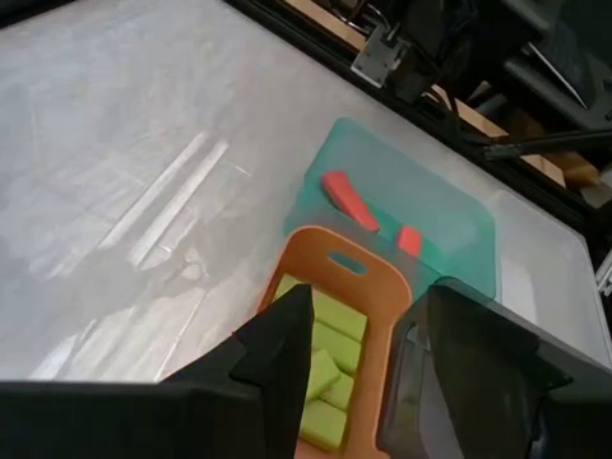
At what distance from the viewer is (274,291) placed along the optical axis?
11.80 inches

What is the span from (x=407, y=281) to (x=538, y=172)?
461mm

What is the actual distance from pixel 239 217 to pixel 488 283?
222mm

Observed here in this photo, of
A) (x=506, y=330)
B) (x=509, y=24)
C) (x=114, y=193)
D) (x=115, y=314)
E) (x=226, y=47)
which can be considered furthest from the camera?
(x=509, y=24)

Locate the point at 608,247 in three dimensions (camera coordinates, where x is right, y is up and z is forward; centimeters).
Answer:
(44.7, -2.7, 58.9)

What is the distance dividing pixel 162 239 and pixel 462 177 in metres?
0.411

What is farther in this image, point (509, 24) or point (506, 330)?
point (509, 24)

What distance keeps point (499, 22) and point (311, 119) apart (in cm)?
51.6

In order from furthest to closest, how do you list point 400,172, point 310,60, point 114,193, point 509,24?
1. point 509,24
2. point 310,60
3. point 400,172
4. point 114,193

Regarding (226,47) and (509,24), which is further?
(509,24)

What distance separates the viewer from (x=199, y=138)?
0.388 meters

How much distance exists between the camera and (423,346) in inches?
10.55

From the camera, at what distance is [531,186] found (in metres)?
0.614

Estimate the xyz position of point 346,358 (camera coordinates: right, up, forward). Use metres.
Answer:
(0.029, -0.093, 0.294)

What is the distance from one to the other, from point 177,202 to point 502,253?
38.0cm

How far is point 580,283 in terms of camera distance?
52.0 cm

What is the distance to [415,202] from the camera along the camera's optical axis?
0.425m

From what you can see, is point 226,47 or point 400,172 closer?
point 400,172

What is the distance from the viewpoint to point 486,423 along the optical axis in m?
0.070

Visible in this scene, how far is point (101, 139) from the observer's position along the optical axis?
0.340m

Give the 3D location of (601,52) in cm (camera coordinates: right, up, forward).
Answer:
(94.2, 56.4, 127.9)

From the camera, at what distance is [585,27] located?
1.250 m

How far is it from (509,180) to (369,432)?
1.576ft
